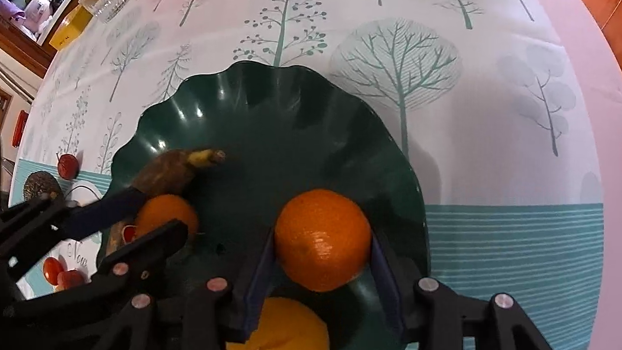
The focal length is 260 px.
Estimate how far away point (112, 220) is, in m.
0.117
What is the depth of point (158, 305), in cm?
6.7
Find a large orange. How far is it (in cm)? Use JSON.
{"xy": [321, 229], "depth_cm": 10.5}
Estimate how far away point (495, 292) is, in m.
0.120
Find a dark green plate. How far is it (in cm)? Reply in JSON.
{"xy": [290, 131], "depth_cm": 16.1}
